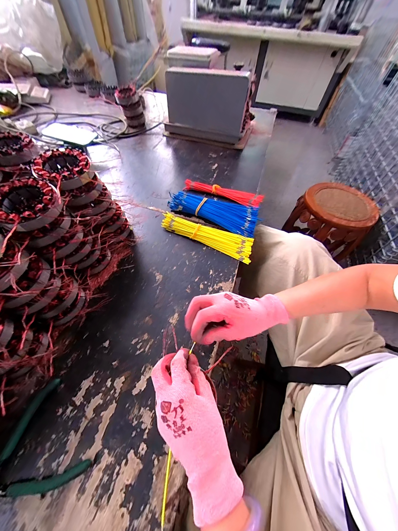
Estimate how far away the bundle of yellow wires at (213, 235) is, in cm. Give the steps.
Endpoints: (161, 224), (251, 251)
Actual span ≈ 24.4 cm
Span in the image = √((251 - 161)² + (251 - 224)²) = 94 px
Focal length ≈ 180 px
Depth = focal length · actual span / span in the image = 180 · 24.4 / 94 = 46.7 cm
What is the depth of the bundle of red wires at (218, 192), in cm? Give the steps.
Endpoints: (185, 184), (261, 202)
Actual span ≈ 24.2 cm
Span in the image = √((261 - 185)² + (202 - 184)²) = 78 px
Depth = focal length · actual span / span in the image = 180 · 24.2 / 78 = 55.8 cm
